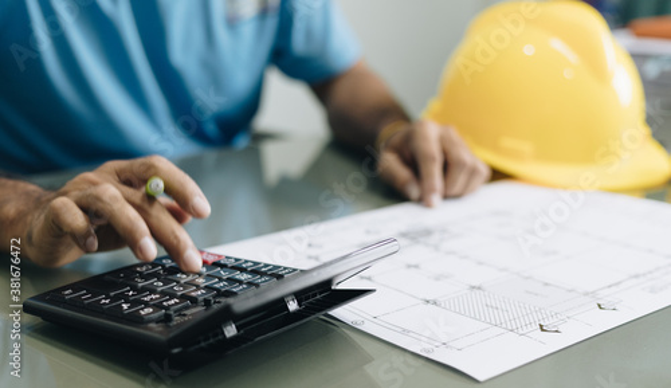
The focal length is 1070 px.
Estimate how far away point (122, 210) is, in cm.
70.2
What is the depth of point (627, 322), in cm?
65.6
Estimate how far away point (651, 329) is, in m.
0.648
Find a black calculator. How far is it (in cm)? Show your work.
Position in the image: (203, 301)
Edges: (26, 312), (396, 250)
Span in pixels = √((396 - 26)² + (312 - 250)²) = 375 px
Actual span ≈ 22.0 cm
Depth = focal length · actual span / span in pixels = 1070 · 22.0 / 375 = 62.8 cm
